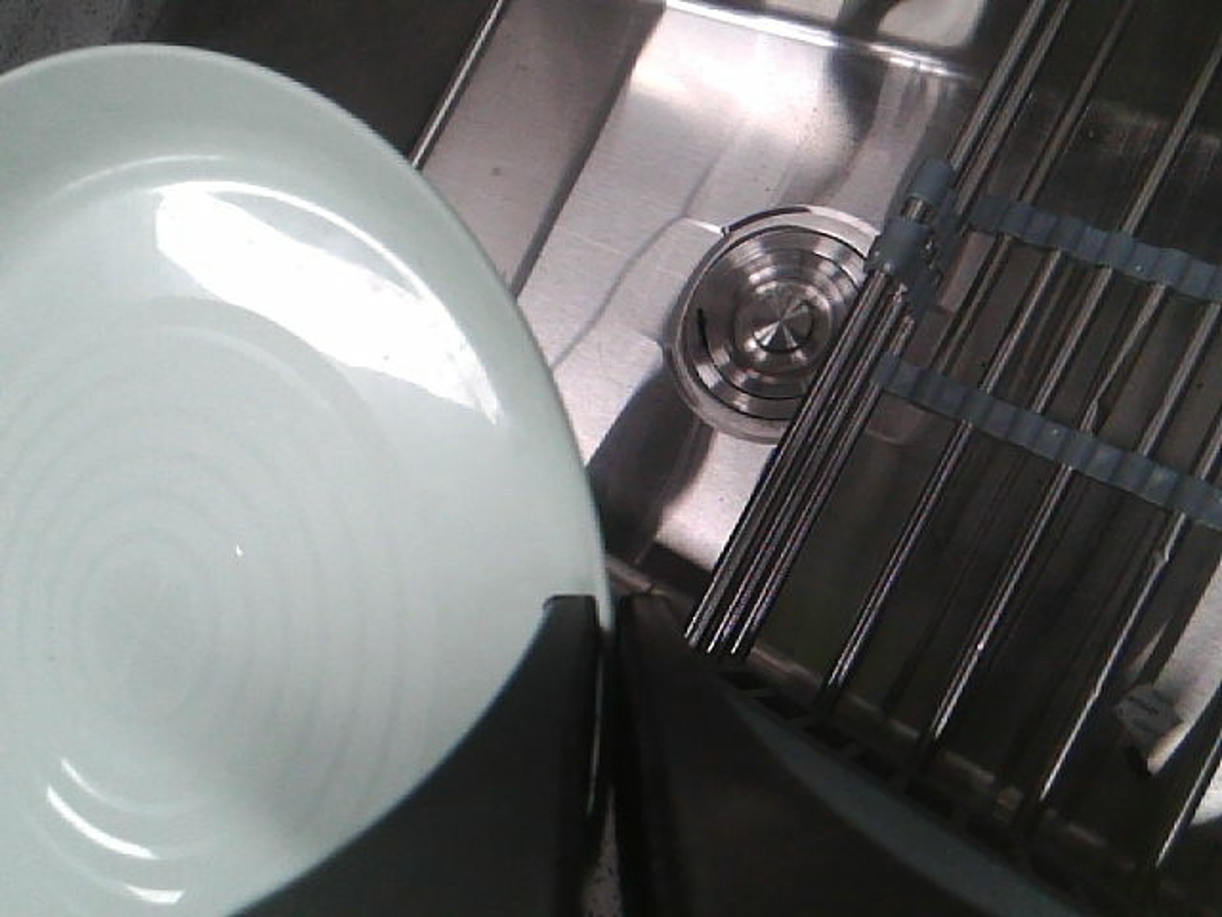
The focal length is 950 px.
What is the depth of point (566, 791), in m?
0.074
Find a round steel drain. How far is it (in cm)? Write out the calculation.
Location: (770, 295)
Endpoints: (705, 420), (814, 209)
Size in the image = √((814 - 705)² + (420 - 209)²) = 237 px
True size ≈ 13.4 cm
Distance = focal length · true size / size in the image = 950 · 13.4 / 237 = 53.7 cm
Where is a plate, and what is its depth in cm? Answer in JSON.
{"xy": [294, 501], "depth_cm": 16.1}
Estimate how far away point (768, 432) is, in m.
0.515
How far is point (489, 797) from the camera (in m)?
0.072
